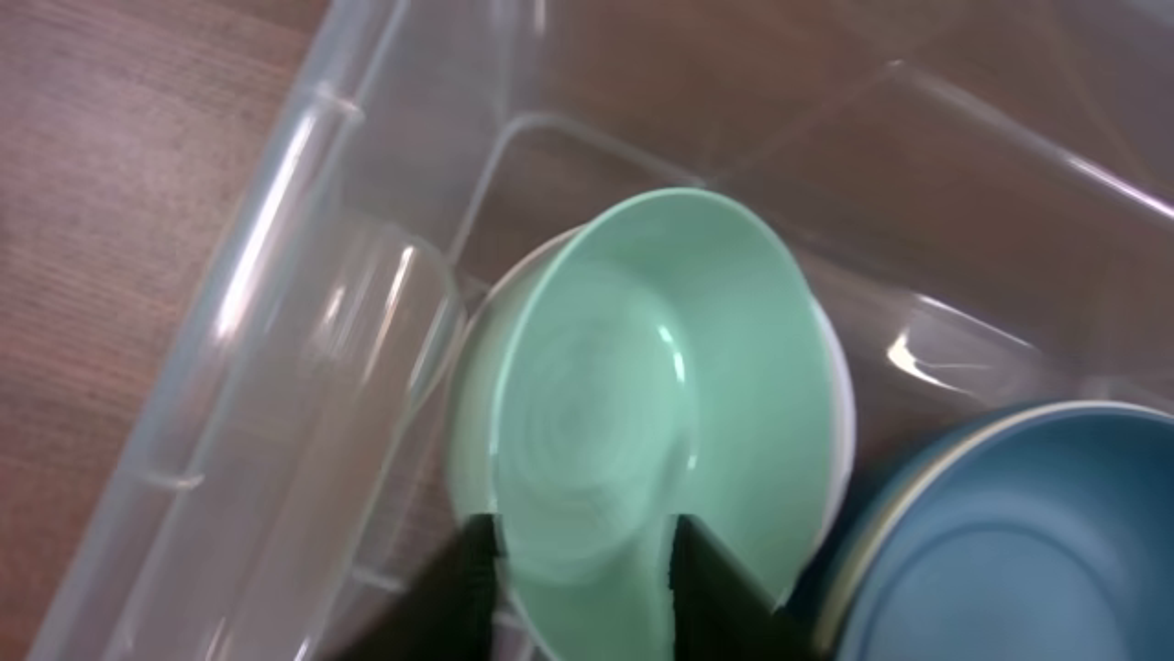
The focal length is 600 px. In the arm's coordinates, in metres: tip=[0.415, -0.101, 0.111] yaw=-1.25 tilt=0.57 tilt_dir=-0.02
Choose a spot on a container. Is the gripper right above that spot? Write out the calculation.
Container: at (936, 131)
Where the gripper would land: (515, 452)
Error right in the picture ≈ 0.178 m
Error up in the picture ≈ 0.134 m
Picture right, in the arm's axes = (cos(yaw), sin(yaw)) = (cos(-1.25), sin(-1.25)) = (0.315, -0.949)
Picture up, in the arm's axes = (-sin(yaw), cos(yaw)) = (0.949, 0.315)
Move = error right × picture right + error up × picture up = 0.178 × (0.315, -0.949) + 0.134 × (0.949, 0.315) = (0.183, -0.127) m
New position = tip + move = (0.415, -0.101) + (0.183, -0.127) = (0.598, -0.228) m
Distance to move = √(0.183² + (-0.127)²) = 0.223 m
Lined up (within 0.02 m)? 0.223 ≥ 0.02, so no
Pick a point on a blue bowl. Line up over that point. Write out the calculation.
Blue bowl: at (1004, 562)
Where the gripper would land: (515, 452)
Error right in the picture ≈ 0.180 m
Error up in the picture ≈ -0.040 m
Picture right, in the arm's axes = (cos(yaw), sin(yaw)) = (cos(-1.25), sin(-1.25)) = (0.315, -0.949)
Picture up, in the arm's axes = (-sin(yaw), cos(yaw)) = (0.949, 0.315)
Move = error right × picture right + error up × picture up = 0.180 × (0.315, -0.949) + (-0.040) × (0.949, 0.315) = (0.019, -0.183) m
New position = tip + move = (0.415, -0.101) + (0.019, -0.183) = (0.434, -0.284) m
Distance to move = √(0.019² + (-0.183)²) = 0.184 m
Lined up already (within 0.02 m)? 0.184 ≥ 0.02, so no
